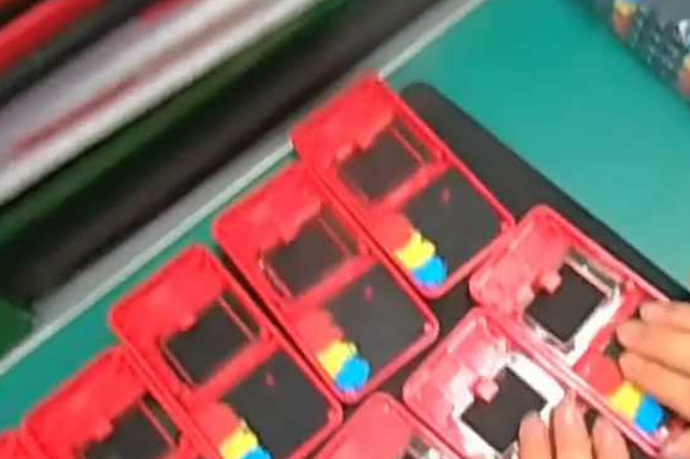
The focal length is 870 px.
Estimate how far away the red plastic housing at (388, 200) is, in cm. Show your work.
Edge pixels: (328, 101), (474, 263)
Real size ≈ 11.7 cm
Size in pixels = √((474 − 328)² + (263 − 101)²) = 218 px
Depth = focal length × real size / size in pixels = 870 × 11.7 / 218 = 46.7 cm
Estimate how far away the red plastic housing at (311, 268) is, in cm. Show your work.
Edge pixels: (253, 189), (400, 371)
Real size ≈ 12.0 cm
Size in pixels = √((400 − 253)² + (371 − 189)²) = 234 px
Depth = focal length × real size / size in pixels = 870 × 12.0 / 234 = 44.6 cm
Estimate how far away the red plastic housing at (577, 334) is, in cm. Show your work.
Edge pixels: (476, 272), (668, 434)
Real size ≈ 12.6 cm
Size in pixels = √((668 − 476)² + (434 − 272)²) = 251 px
Depth = focal length × real size / size in pixels = 870 × 12.6 / 251 = 43.7 cm
